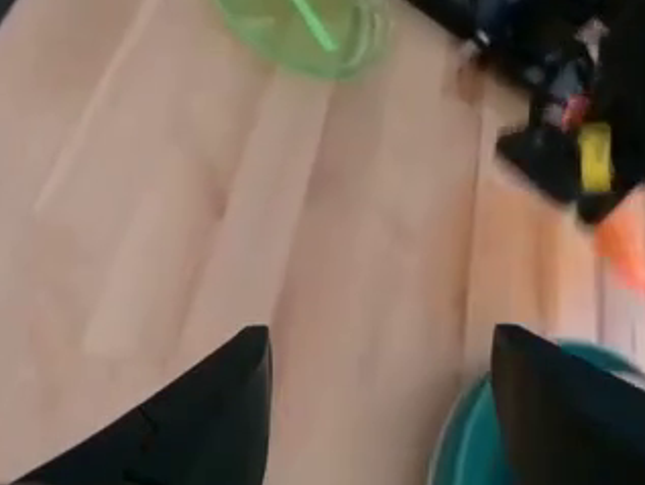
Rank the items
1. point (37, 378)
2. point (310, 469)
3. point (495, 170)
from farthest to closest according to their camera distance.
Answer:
1. point (495, 170)
2. point (310, 469)
3. point (37, 378)

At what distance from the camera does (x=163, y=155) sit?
37.6 cm

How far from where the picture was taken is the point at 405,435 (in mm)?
394

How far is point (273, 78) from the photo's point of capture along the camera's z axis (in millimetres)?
444

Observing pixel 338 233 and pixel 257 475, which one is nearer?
pixel 257 475

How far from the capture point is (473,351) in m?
0.45

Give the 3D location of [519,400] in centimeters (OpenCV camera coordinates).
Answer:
(2.8, 2.3, 9.4)

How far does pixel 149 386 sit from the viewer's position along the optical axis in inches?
12.73

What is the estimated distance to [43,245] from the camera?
1.052 feet

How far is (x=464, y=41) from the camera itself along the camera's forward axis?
1.913 ft

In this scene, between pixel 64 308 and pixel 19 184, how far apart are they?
0.07 meters

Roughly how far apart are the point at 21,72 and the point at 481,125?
0.36 m

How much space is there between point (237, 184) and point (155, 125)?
5.8cm

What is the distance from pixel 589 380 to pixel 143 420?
0.06 metres

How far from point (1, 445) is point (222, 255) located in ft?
0.48

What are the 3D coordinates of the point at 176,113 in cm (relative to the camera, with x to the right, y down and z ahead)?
(-8.7, -7.7, 39.1)

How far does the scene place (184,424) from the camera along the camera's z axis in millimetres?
70

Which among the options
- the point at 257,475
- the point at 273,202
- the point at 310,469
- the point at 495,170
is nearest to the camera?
the point at 257,475

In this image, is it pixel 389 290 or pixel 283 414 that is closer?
pixel 283 414

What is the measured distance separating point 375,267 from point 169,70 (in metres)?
0.18

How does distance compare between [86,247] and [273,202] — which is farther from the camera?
[273,202]

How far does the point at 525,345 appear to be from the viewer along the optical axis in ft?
0.32

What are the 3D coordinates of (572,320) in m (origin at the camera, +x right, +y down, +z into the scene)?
(0.199, 0.062, 0.520)
